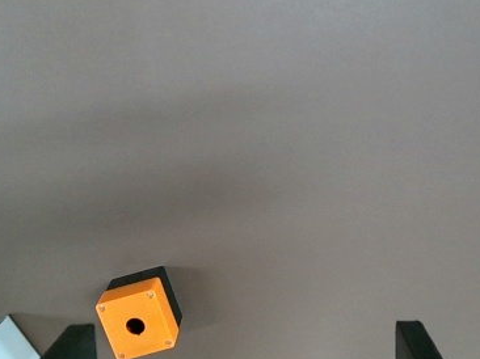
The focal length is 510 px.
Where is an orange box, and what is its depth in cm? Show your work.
Pixel: (138, 309)
Endpoints: (127, 276), (152, 352)
Size in the image = sqrt((152 - 127)^2 + (352 - 276)^2) = 80 px
True size ≈ 9.5 cm
Distance = focal length * true size / size in the image = 510 * 9.5 / 80 = 60.6 cm
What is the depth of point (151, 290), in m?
0.58
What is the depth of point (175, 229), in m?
0.63
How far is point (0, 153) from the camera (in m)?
0.60
